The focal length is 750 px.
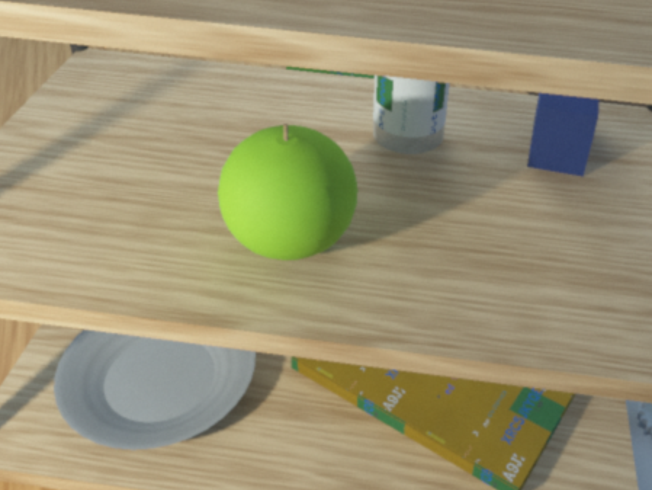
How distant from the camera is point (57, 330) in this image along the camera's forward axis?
676mm

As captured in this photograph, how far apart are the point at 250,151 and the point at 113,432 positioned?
0.880ft

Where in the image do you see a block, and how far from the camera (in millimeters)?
[562, 133], 512 millimeters

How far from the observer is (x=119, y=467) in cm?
57.7

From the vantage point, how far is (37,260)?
471 mm

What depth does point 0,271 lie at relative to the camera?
0.465 m

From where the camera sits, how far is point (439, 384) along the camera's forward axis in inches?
23.81

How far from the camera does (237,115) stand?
0.591 meters

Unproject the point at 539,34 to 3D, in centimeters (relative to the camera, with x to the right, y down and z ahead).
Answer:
(8.8, -8.6, 29.8)

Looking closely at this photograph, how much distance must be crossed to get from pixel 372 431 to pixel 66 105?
1.140 feet

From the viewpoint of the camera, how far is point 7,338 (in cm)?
69.6

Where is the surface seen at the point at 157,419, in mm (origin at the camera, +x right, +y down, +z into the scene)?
(-127, 132, 602)

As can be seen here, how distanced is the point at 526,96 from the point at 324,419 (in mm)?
310

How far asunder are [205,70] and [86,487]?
0.337 meters

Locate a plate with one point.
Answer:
(147,387)

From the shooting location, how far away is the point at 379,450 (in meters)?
0.581
